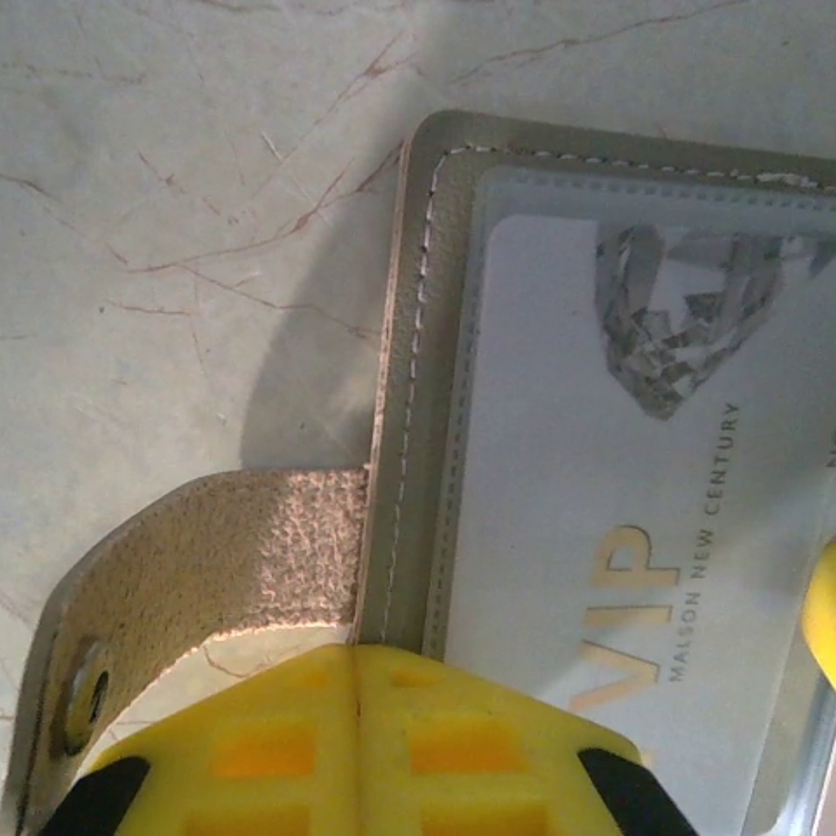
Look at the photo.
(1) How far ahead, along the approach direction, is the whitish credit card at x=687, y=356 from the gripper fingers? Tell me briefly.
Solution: Around 0.6 centimeters to go.
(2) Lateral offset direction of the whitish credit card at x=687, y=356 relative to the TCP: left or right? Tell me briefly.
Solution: Right, I think.
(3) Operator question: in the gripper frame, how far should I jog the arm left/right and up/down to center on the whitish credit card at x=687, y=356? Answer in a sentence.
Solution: Move the gripper 3.8 centimeters right and 4.5 centimeters up.
